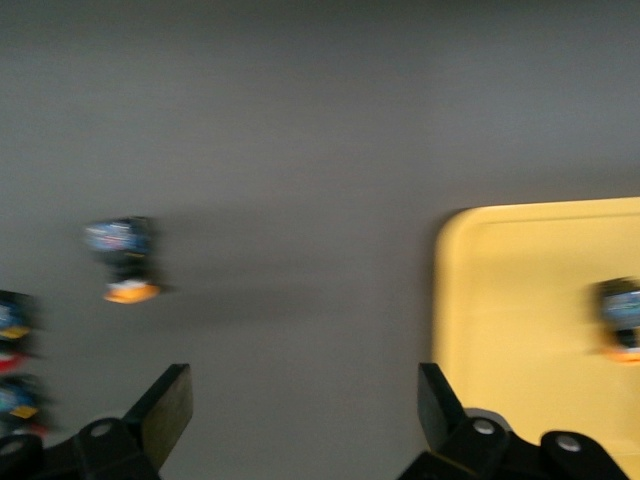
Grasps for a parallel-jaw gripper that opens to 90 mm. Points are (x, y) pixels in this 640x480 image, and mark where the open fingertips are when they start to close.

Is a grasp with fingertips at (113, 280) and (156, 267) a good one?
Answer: Yes

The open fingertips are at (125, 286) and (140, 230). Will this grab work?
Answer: No

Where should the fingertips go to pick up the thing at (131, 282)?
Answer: [[102, 264], [163, 253]]

